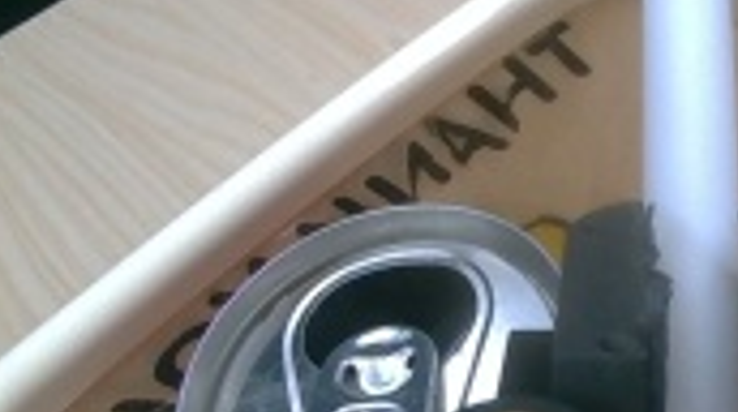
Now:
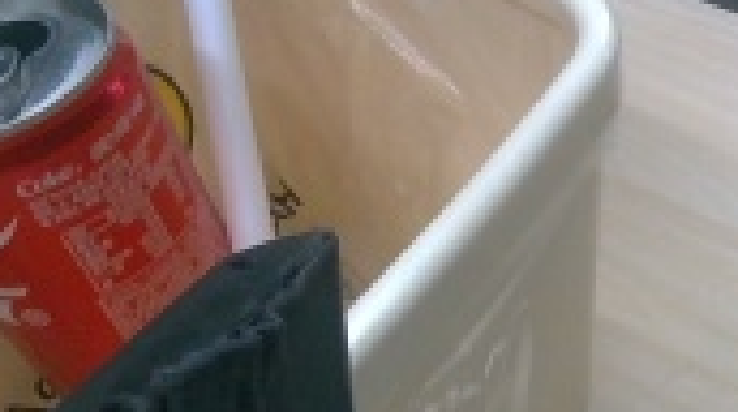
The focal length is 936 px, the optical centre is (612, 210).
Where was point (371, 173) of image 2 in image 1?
out of view
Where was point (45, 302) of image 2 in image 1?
out of view
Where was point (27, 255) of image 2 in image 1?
out of view
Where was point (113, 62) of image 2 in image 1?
hidden
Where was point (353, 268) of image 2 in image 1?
out of view
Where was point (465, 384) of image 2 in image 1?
out of view
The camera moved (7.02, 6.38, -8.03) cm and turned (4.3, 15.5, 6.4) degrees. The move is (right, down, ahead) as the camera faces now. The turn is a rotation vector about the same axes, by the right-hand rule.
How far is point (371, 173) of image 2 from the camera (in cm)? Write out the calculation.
Match in image 1: out of view, so can't triangulate
Depth by eye ≈ 30.4 cm
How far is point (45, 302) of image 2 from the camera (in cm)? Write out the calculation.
Match in image 1: out of view, so can't triangulate
Depth by eye ≈ 20.1 cm
